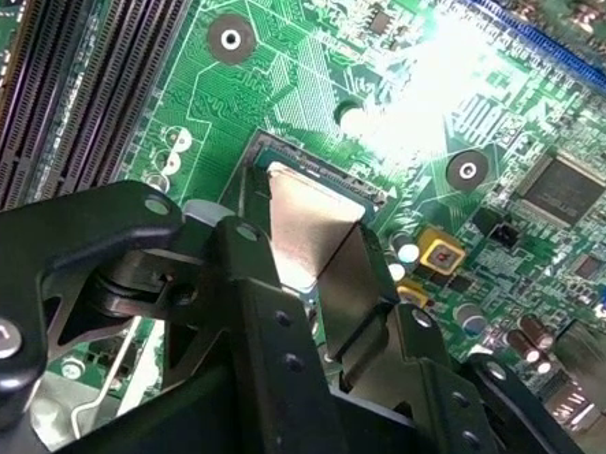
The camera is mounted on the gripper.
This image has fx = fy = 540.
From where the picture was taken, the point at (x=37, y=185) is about 15 centimeters away.
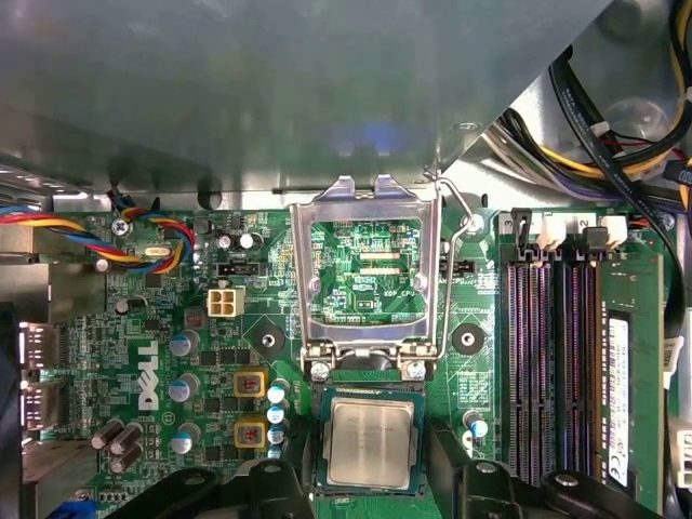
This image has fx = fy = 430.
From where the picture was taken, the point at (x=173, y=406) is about 16 centimeters away.
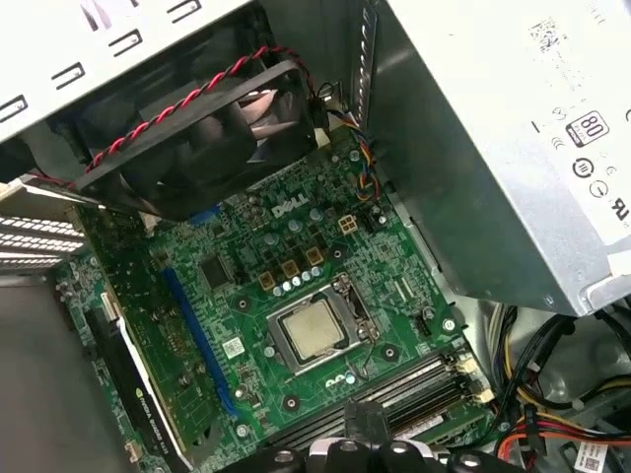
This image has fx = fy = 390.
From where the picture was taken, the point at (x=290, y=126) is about 20 centimeters away.
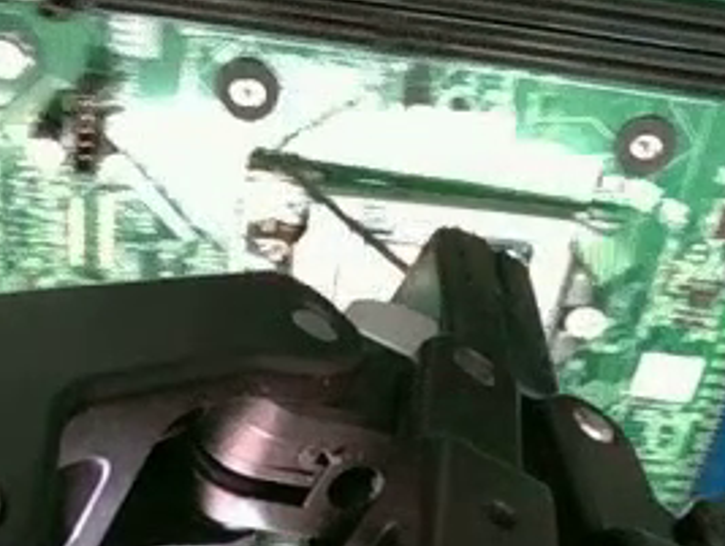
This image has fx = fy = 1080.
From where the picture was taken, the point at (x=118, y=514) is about 10 centimeters away.
